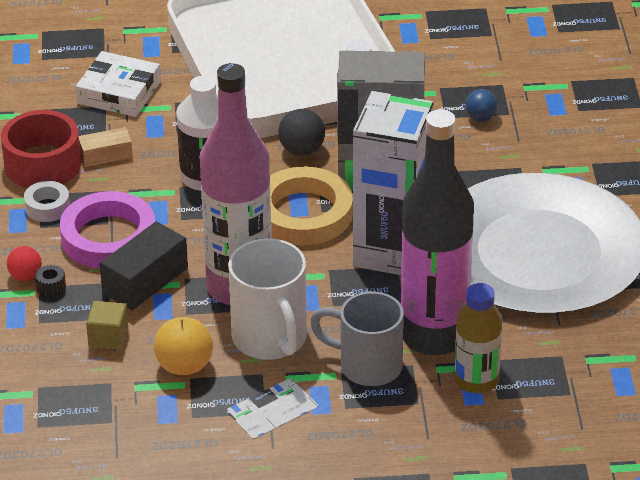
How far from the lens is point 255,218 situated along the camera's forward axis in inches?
108.82

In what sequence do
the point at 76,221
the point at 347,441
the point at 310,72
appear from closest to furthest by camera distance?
the point at 347,441
the point at 76,221
the point at 310,72

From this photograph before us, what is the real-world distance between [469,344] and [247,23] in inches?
28.72

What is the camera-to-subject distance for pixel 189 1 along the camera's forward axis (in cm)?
326.9

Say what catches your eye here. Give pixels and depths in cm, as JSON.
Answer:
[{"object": "card", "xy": [272, 408], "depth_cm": 271.2}, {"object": "bottle", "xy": [478, 341], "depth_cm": 267.8}]

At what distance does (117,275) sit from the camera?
2.81 meters

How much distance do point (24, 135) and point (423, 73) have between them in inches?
19.80

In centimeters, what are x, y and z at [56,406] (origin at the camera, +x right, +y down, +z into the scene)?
(-28.5, 18.0, 271.8)

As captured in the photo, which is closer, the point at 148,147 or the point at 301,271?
the point at 301,271

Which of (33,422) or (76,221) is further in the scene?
(76,221)

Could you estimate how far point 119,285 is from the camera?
2823mm

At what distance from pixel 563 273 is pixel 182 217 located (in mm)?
453

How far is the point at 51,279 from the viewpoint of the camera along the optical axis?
2.84 meters

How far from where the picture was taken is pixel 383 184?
2.79 meters

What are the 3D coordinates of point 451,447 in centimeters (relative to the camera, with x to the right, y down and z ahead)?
(13.9, 22.0, 266.6)

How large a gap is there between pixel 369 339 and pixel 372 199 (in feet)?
0.64

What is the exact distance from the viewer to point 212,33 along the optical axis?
3230mm

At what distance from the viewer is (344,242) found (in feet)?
9.58
